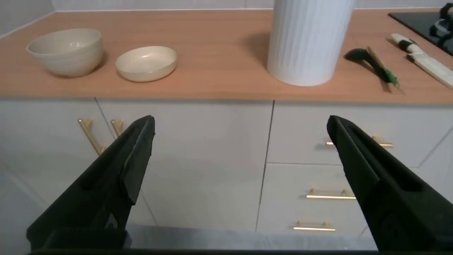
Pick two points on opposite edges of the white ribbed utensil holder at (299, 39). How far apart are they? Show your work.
True span ≈ 13.1 cm
Edges: (271, 36), (342, 44)
Apparent span = √((342 − 271)² + (44 − 36)²) = 71 px
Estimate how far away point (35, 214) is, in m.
0.830
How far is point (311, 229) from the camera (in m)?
0.887
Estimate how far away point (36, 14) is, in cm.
76.7
